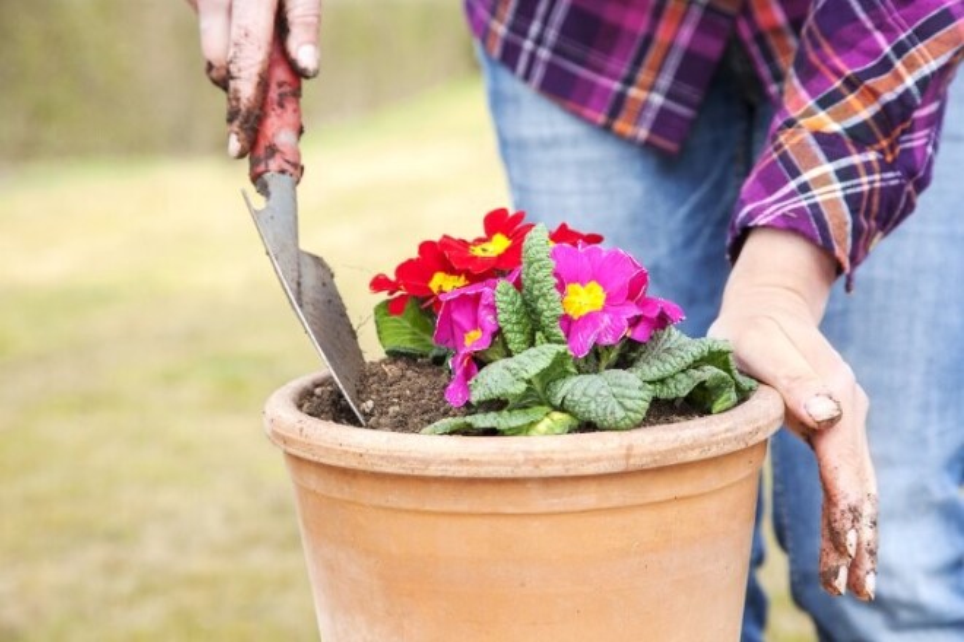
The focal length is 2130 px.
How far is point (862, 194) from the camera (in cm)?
131.0
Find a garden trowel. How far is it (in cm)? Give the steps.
Pixel: (285, 229)
Opposite edges: (276, 37), (361, 422)
Apparent span = sqrt((361 - 276)**2 + (422 - 37)**2) = 394 px
Physical span ~ 24.4 cm
Distance from the camera = focal length * physical span / apparent span = 2130 * 24.4 / 394 = 131.9 cm
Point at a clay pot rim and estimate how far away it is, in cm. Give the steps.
Pixel: (514, 447)
Opposite edges: (269, 438), (782, 420)
Apparent span = sqrt((782 - 269)**2 + (438 - 420)**2) = 513 px
Physical span ~ 27.7 cm
Distance from the camera = focal length * physical span / apparent span = 2130 * 27.7 / 513 = 115.0 cm
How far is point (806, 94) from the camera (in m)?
1.34
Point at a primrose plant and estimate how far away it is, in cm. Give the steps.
Pixel: (546, 331)
Opposite edges: (371, 288), (754, 387)
Apparent span = sqrt((754 - 371)**2 + (387 - 288)**2) = 396 px
Physical span ~ 23.0 cm
Distance from the camera = focal length * physical span / apparent span = 2130 * 23.0 / 396 = 123.7 cm
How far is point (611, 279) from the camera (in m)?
1.24
